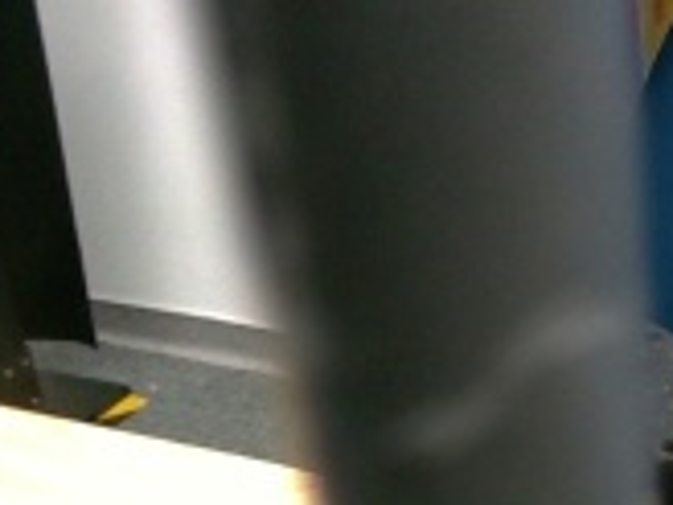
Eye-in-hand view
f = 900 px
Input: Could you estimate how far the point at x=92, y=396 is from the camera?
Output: 172.3 cm.
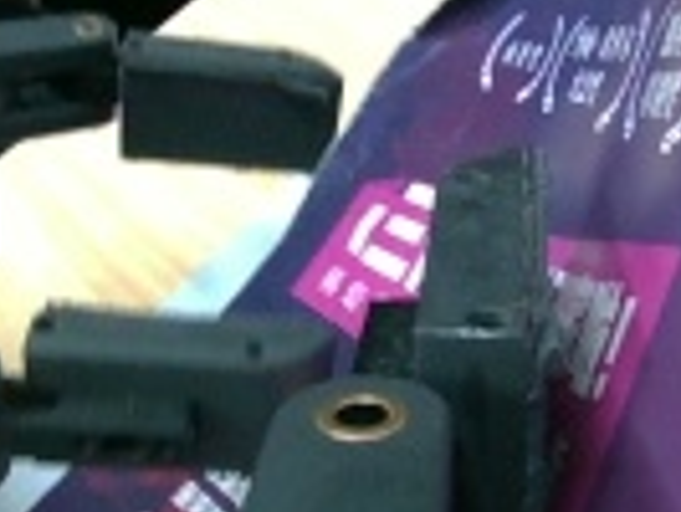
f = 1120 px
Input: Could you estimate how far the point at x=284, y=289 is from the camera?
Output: 20.3 cm.
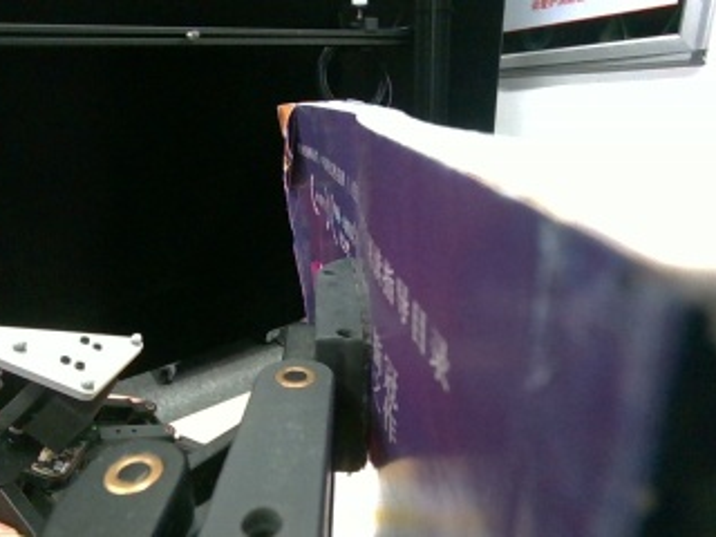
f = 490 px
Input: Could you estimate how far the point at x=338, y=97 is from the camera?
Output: 149.9 cm.
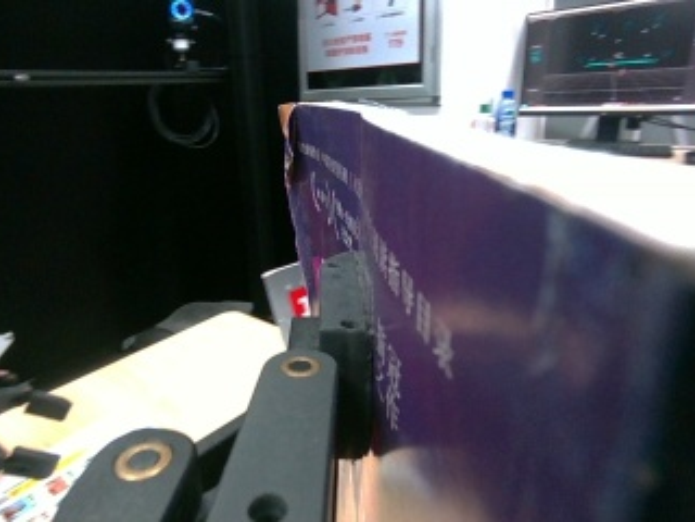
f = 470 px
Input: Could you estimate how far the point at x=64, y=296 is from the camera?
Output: 151.6 cm.
